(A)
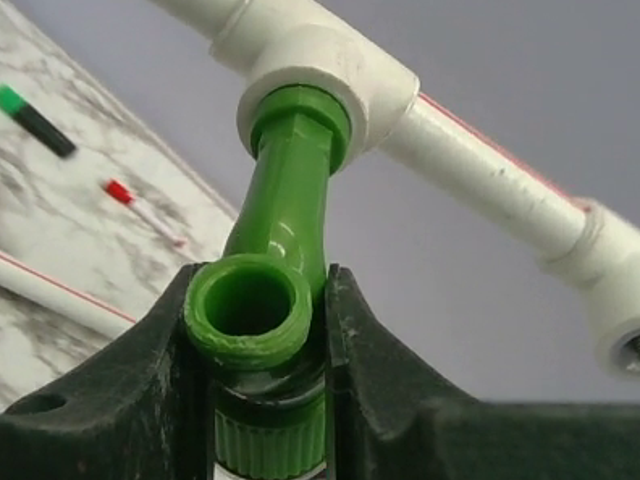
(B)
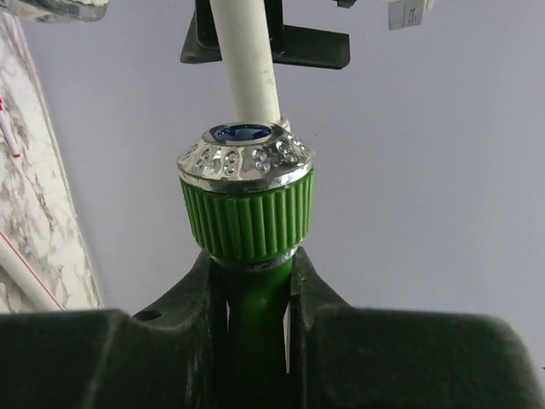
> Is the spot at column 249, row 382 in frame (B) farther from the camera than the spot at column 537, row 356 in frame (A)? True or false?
False
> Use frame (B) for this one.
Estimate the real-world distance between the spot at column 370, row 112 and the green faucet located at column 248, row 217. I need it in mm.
611
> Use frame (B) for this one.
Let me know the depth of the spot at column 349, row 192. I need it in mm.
669
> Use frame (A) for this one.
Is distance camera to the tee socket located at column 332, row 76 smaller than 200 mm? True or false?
True
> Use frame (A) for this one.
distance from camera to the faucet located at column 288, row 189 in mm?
140
